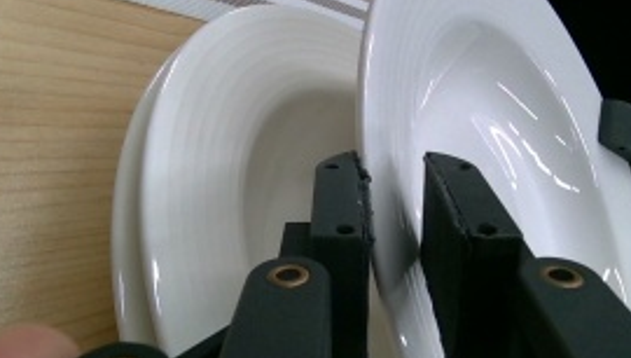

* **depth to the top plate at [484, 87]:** 204 mm.
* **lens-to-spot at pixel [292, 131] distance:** 173 mm.
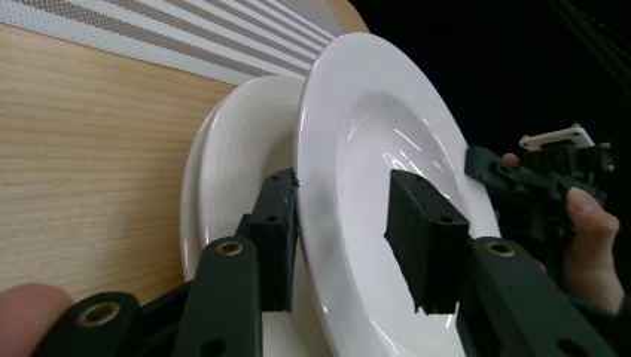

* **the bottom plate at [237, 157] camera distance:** 127 mm.
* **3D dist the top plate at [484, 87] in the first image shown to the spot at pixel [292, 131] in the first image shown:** 86 mm.
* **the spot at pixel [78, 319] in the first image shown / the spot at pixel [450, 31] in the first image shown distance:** 147 mm.
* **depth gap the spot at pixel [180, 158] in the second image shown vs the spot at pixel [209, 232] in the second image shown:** 67 mm.
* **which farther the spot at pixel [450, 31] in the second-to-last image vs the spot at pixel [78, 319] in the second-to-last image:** The spot at pixel [450, 31] in the second-to-last image.
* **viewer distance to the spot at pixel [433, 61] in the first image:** 178 mm.
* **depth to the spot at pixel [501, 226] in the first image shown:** 77 mm.
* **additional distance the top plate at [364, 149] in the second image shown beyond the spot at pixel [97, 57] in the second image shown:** 44 mm.
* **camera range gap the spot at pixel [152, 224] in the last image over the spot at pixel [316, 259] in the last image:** 40 mm.
